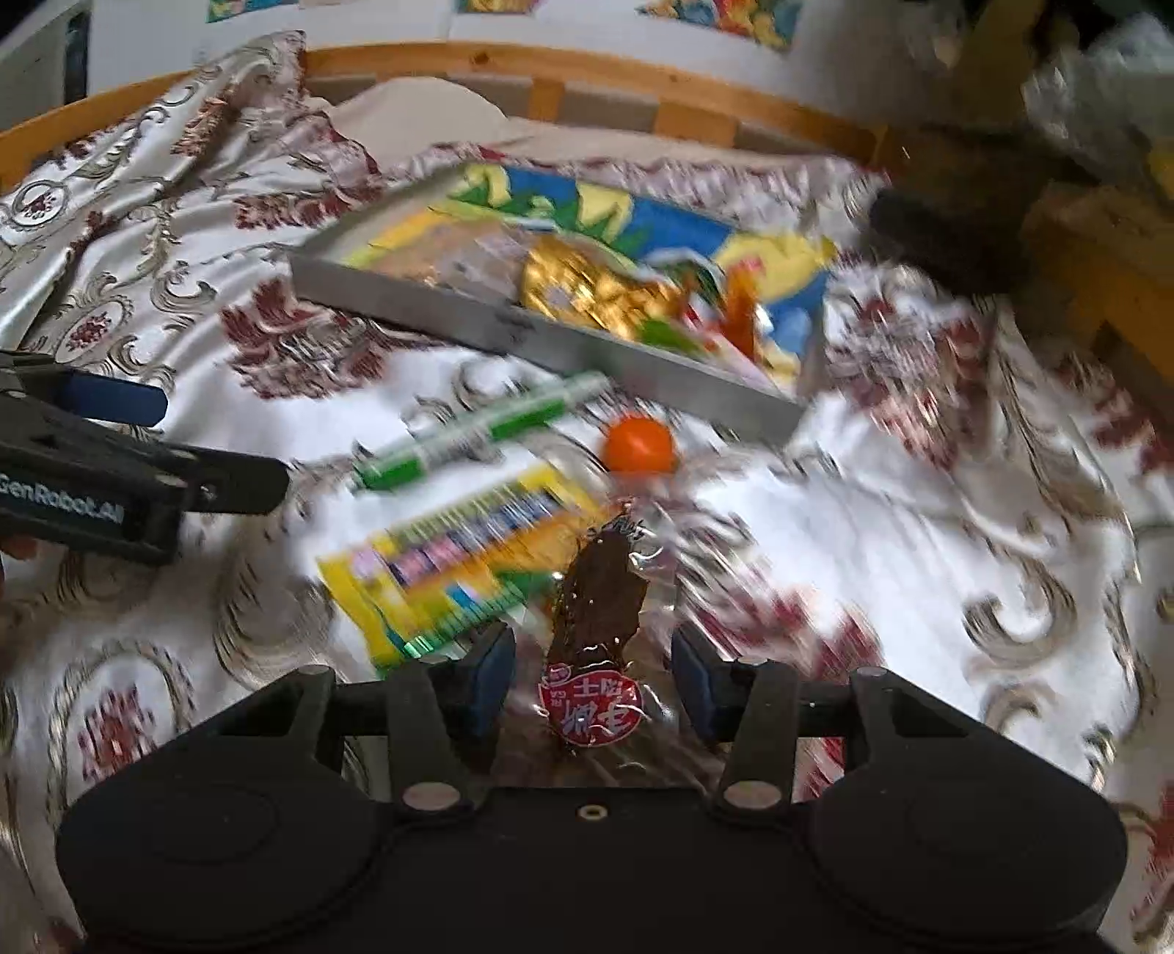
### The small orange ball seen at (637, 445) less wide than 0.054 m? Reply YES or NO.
YES

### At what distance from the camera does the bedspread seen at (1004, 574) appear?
0.193 m

